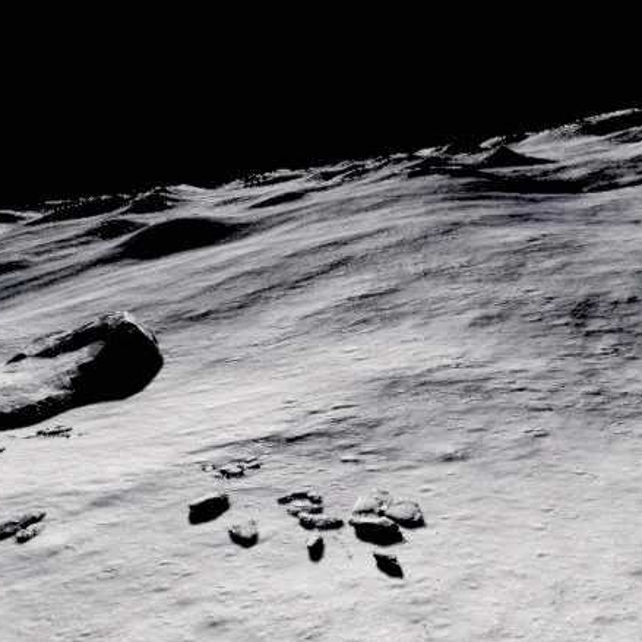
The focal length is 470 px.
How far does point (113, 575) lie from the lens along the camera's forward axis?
11828mm

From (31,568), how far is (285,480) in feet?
26.2

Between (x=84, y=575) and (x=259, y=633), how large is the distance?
5.54m

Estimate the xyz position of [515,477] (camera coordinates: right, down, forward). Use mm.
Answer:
(7021, 5644, 15906)

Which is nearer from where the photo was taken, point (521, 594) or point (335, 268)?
point (521, 594)

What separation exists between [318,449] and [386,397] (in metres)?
6.43

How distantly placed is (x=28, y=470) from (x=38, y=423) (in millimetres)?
12856

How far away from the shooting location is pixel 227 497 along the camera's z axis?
1565cm

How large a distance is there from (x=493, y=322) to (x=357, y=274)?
99.4 feet

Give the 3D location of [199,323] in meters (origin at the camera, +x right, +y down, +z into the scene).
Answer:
(-15.13, 0.63, 60.65)

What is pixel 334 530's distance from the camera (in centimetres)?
1334

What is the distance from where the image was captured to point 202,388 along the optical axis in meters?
34.4

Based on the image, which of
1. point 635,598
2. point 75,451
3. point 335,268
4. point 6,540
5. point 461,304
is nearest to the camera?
point 635,598

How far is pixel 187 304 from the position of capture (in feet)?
233

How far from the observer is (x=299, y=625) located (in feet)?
30.8

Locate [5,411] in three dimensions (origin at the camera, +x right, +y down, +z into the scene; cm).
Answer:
(-2056, 609, 3176)

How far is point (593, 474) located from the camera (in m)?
15.6

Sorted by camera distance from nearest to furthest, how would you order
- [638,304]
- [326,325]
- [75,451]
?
1. [75,451]
2. [638,304]
3. [326,325]

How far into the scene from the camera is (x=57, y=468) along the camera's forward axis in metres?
20.1

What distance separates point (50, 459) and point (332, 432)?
42.0 ft

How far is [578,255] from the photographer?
51941mm

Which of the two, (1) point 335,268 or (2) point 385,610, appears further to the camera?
(1) point 335,268

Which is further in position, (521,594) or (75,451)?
(75,451)
